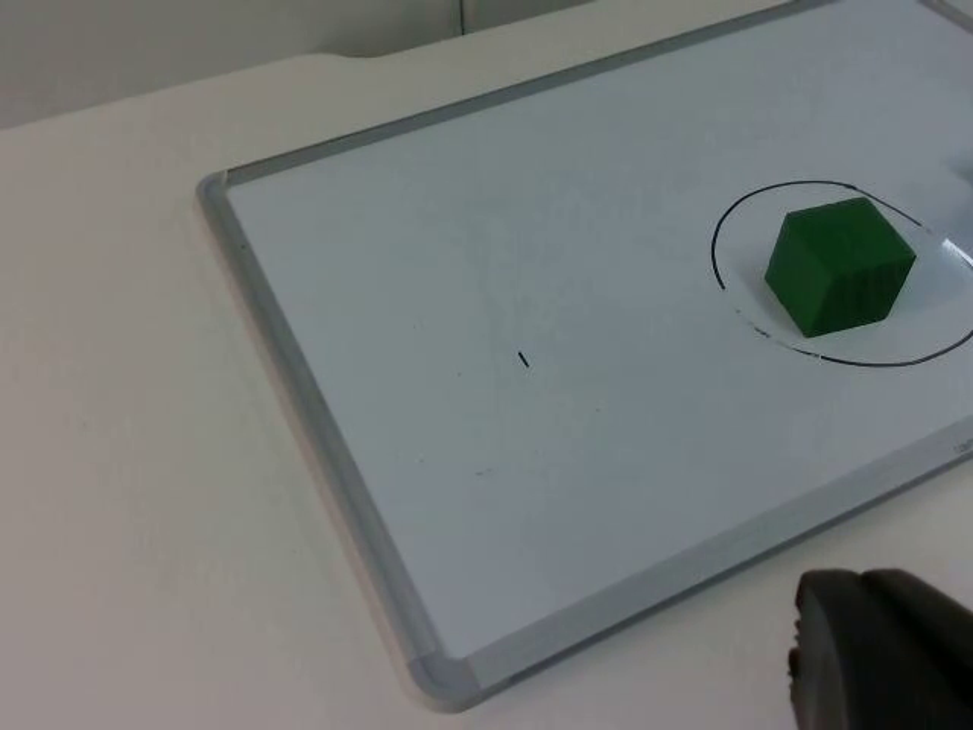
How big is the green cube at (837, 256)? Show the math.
Actual size ≈ 6.7 cm
Endpoints: (825, 206), (854, 326)
Apparent size = √((854 − 825)² + (326 − 206)²) = 123 px
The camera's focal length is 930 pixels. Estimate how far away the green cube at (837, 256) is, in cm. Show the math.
Depth = focal length × actual size ÷ apparent size = 930 × 6.7 ÷ 123 = 50.7 cm
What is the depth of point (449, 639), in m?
0.41
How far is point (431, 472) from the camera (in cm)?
46.2
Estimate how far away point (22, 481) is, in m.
0.47
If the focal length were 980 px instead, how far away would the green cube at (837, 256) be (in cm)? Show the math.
Depth = focal length × actual size ÷ apparent size = 980 × 6.7 ÷ 123 = 53.4 cm
